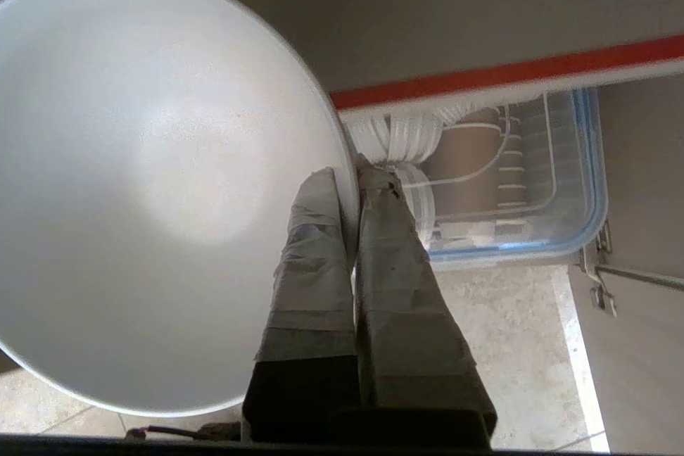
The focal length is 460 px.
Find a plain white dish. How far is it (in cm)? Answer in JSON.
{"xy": [131, 131], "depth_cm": 16.3}
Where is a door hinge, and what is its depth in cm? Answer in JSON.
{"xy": [604, 300], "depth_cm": 45.5}
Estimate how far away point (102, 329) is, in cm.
14.6
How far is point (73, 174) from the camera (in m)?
0.156
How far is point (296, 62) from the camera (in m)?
0.108
